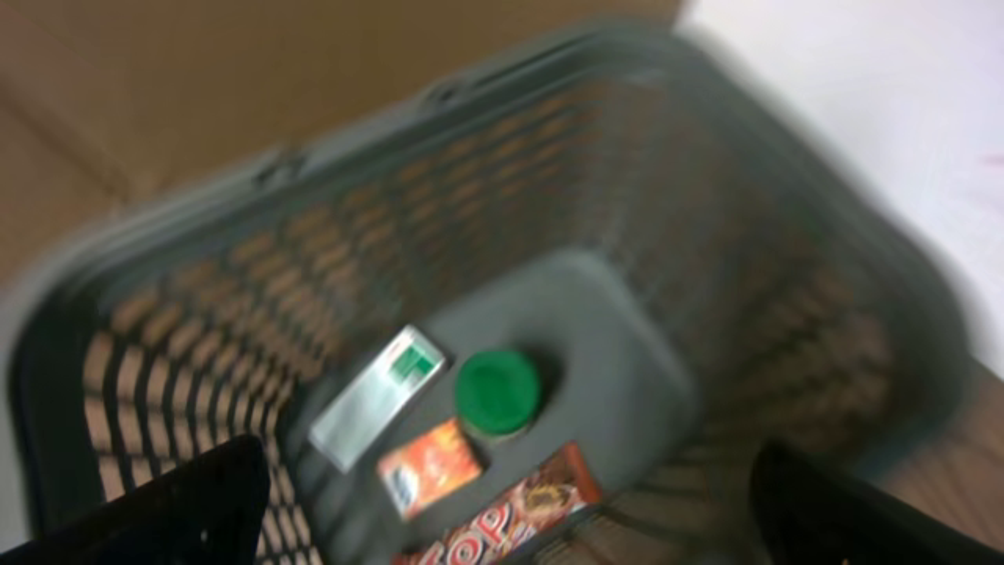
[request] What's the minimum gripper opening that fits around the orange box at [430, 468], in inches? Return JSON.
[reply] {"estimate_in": 2.0}
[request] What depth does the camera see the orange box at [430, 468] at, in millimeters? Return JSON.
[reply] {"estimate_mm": 437}
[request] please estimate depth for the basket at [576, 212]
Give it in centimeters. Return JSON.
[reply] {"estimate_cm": 48.2}
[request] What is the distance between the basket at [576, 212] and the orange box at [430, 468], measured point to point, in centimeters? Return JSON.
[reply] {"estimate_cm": 26.5}
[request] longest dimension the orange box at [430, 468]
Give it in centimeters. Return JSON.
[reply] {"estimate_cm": 7.9}
